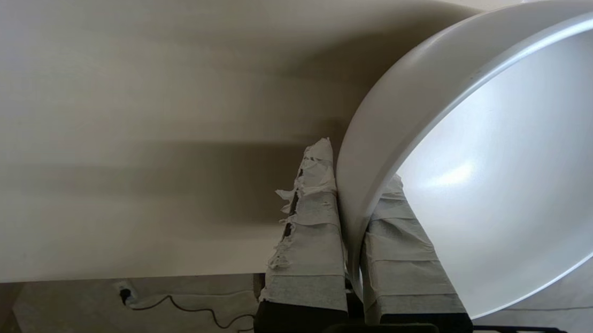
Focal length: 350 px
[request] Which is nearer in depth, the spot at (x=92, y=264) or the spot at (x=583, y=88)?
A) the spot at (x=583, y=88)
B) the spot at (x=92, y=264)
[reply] A) the spot at (x=583, y=88)
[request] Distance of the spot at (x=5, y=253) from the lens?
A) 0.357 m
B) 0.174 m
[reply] B) 0.174 m
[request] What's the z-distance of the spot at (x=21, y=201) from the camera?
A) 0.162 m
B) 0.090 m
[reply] A) 0.162 m
